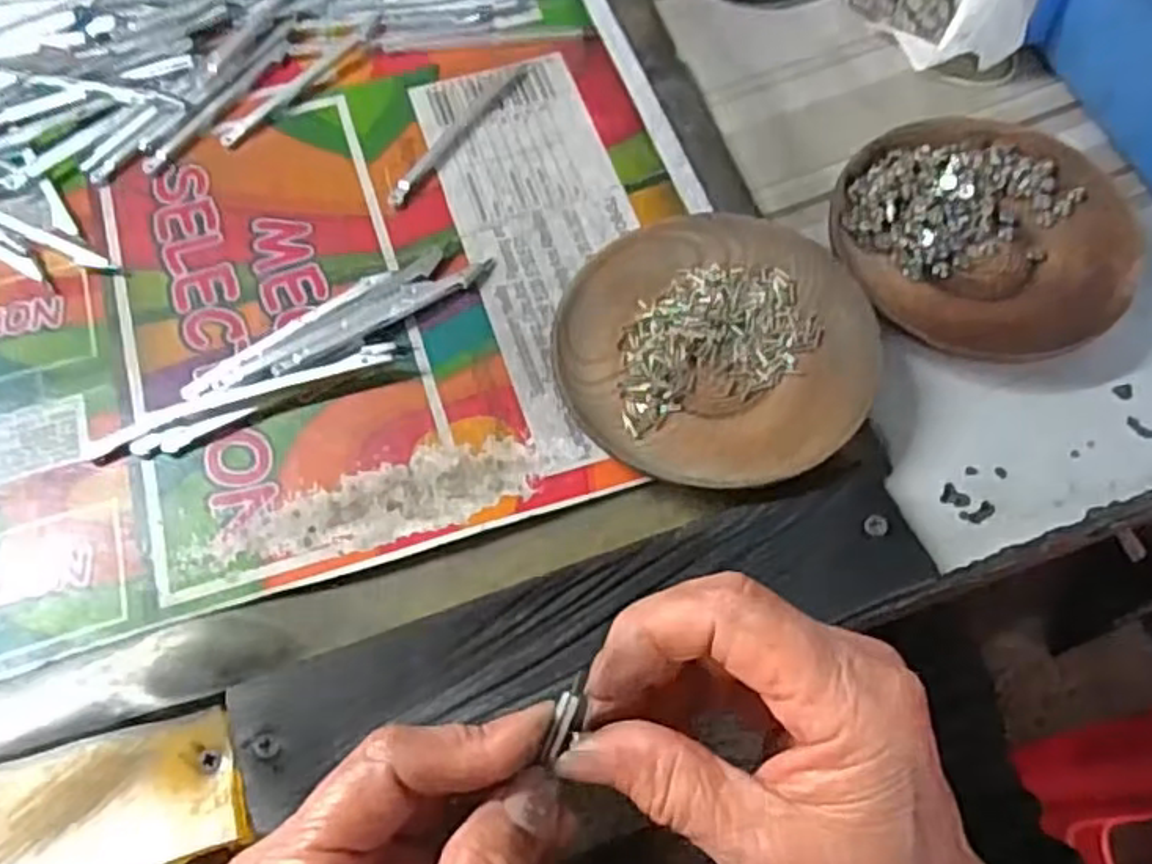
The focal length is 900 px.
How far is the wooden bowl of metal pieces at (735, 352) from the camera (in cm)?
33.4
